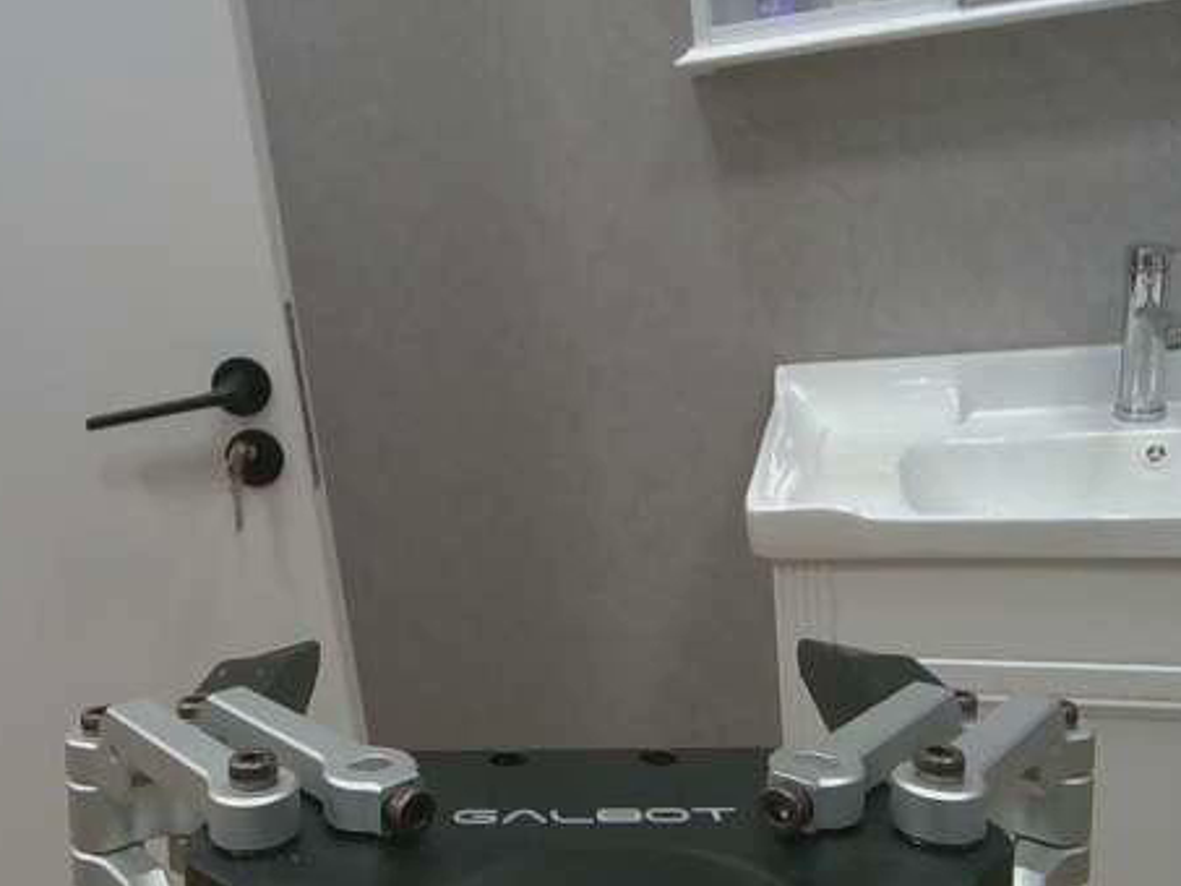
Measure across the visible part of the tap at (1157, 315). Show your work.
Physical span ~ 19.0 cm
Edges: (1148, 420), (1163, 246)
Span in pixels = sqrt((1163 - 1148)**2 + (420 - 246)**2) = 175 px
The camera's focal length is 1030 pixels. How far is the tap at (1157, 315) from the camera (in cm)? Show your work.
Distance from the camera = focal length * physical span / span in pixels = 1030 * 19.0 / 175 = 111.8 cm
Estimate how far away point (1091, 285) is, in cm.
116.4
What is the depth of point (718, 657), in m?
1.43
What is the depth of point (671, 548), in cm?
140.3
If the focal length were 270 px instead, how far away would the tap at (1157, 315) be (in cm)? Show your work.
Distance from the camera = focal length * physical span / span in pixels = 270 * 19.0 / 175 = 29.3 cm
